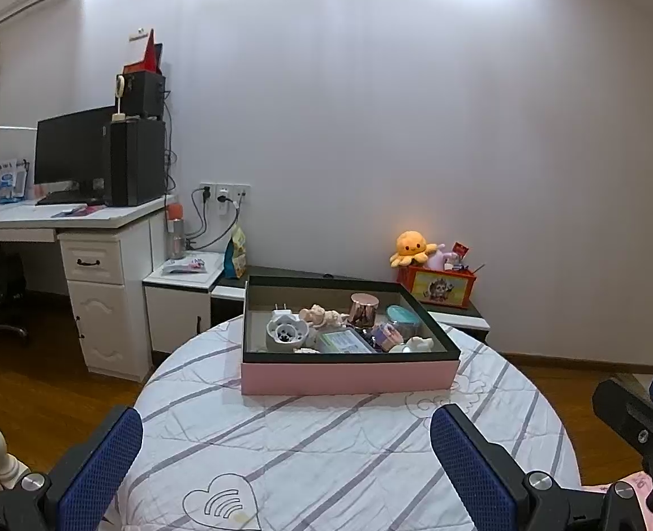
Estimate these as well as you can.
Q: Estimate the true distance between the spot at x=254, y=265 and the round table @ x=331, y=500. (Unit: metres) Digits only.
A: 1.5
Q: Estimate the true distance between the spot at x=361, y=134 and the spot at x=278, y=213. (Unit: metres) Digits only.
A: 0.5
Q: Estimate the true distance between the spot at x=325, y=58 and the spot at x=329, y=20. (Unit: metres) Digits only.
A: 0.2
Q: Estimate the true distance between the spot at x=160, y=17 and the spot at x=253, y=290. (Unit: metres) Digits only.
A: 1.6
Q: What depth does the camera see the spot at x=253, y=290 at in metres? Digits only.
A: 0.6
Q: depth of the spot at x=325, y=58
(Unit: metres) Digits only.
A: 1.4
